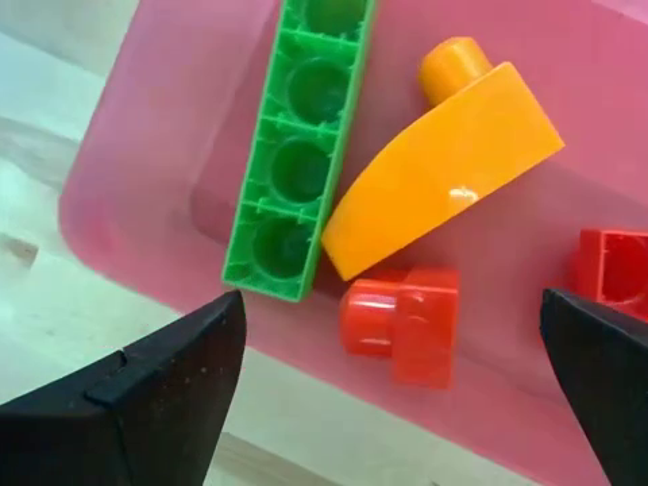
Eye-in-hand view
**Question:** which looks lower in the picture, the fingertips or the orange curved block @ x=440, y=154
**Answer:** the fingertips

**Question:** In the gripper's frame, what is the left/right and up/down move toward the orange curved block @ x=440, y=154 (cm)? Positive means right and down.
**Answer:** [1.8, -2.9]

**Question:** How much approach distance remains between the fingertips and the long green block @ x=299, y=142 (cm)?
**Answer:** 7.4

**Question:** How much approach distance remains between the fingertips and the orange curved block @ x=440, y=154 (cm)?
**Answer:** 6.5

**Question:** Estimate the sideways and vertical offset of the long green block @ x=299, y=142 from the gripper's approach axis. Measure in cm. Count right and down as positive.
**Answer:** [-3.5, -3.2]

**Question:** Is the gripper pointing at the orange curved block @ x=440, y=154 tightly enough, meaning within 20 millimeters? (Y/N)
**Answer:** N

